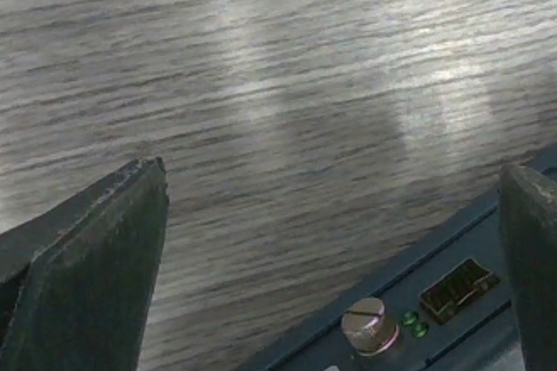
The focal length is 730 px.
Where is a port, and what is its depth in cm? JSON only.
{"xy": [469, 282], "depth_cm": 15.3}
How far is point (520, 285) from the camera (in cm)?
13.0
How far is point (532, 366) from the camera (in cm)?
12.2
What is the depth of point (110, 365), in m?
0.114
